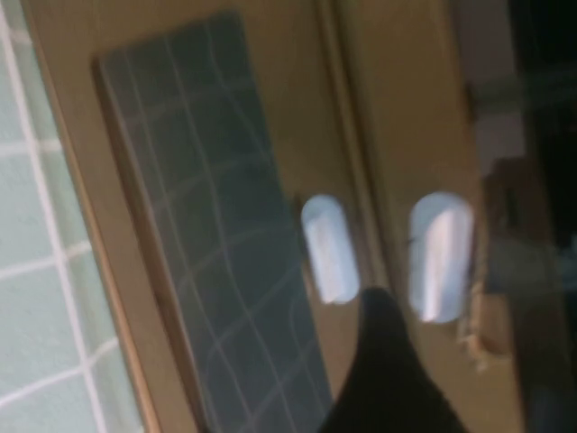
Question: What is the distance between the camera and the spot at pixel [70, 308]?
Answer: Approximately 0.241 m.

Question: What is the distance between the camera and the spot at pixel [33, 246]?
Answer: Approximately 0.230 m.

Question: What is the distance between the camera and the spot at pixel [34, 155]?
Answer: Approximately 0.235 m.

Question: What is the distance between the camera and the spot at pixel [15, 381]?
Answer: Approximately 0.218 m.

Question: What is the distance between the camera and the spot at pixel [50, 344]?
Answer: Approximately 0.232 m.

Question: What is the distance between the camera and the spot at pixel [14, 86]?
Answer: Approximately 0.230 m.

